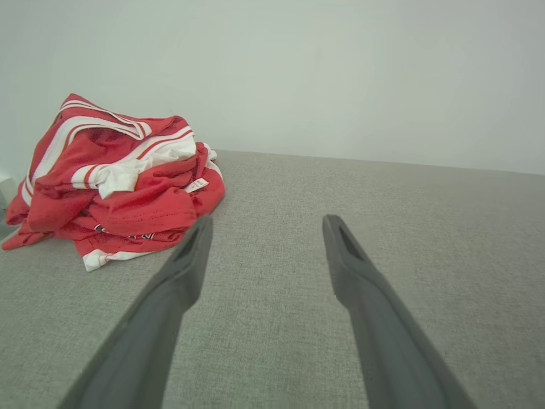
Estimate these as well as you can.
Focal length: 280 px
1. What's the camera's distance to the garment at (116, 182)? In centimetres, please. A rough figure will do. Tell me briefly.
Roughly 24cm.
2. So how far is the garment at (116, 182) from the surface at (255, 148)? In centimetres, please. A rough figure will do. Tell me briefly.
That's roughly 42cm.
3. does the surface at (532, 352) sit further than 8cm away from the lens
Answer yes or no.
Yes.
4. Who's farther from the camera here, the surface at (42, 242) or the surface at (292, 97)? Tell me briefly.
The surface at (292, 97), it's more distant.
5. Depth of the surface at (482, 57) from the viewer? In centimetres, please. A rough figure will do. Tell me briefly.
It's about 50cm away.
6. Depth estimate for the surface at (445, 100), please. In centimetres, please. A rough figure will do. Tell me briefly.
54cm or so.
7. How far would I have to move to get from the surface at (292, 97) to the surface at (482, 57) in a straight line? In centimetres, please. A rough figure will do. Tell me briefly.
I get 35cm.
